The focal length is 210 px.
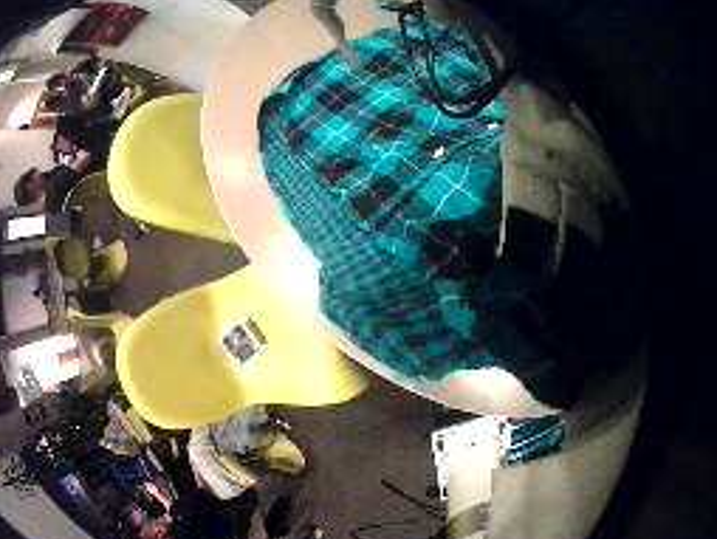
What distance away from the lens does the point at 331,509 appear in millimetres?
1021

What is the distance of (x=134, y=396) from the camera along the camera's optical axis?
11.15 inches

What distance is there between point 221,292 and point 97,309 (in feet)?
9.56

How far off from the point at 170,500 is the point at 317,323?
1.71 m

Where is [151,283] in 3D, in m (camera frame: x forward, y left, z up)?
(1.312, 1.831, -0.013)

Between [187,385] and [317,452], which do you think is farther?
[317,452]

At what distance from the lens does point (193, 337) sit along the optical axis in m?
0.53

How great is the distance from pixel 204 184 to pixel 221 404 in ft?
2.27

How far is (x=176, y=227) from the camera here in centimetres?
33.4

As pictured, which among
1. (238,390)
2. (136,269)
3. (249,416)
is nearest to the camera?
(238,390)

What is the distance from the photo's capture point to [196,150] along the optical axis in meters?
0.40

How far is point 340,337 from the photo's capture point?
0.25 meters

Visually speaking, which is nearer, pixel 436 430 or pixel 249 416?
pixel 436 430

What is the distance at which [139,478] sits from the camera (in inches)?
13.74

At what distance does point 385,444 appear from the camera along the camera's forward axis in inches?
39.77

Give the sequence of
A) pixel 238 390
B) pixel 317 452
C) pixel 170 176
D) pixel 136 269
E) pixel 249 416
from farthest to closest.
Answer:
pixel 136 269
pixel 317 452
pixel 249 416
pixel 238 390
pixel 170 176

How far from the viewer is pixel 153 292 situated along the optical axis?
1306mm

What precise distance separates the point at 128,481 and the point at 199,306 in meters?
1.34

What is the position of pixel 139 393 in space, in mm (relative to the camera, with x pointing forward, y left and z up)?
(296, 583, -324)

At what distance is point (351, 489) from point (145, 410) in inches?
58.78

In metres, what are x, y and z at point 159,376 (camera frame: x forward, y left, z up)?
(0.371, 0.564, -0.296)

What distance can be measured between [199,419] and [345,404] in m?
0.83

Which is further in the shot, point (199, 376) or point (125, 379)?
point (199, 376)
